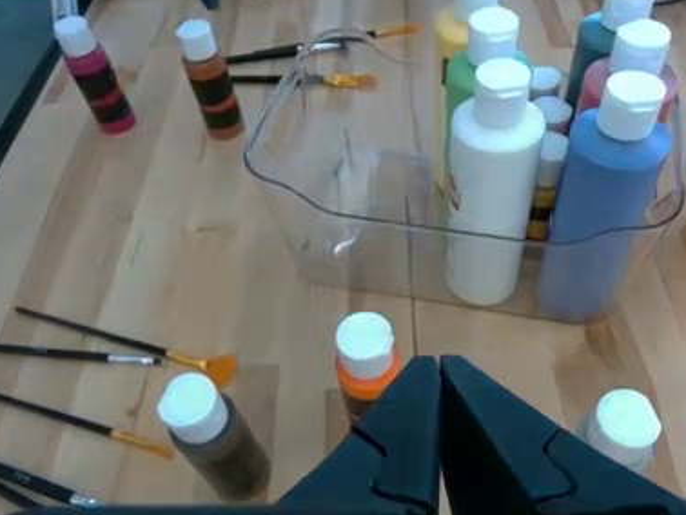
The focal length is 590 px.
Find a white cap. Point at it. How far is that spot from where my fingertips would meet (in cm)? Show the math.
Where the fingertips would meet: at (450, 386), depth ≈ 10.9 cm
White cap: at (191, 407), depth ≈ 26.1 cm
Ahead = object depth − fingertip depth = 26.1 − 10.9 = 15.2 cm
Right of the fingertips ≈ -10.1 cm
Down from the fingertips ≈ 3.5 cm
Total distance = √(ahead² + right² + down²) = √(15.2² + (-10.1)² + 3.5²) = 18.6 cm
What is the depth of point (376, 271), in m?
0.392
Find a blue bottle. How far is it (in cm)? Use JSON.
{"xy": [619, 136], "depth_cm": 27.5}
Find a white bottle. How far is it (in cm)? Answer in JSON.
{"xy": [498, 120], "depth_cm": 28.4}
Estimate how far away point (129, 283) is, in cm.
43.3
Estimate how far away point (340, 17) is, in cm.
64.0
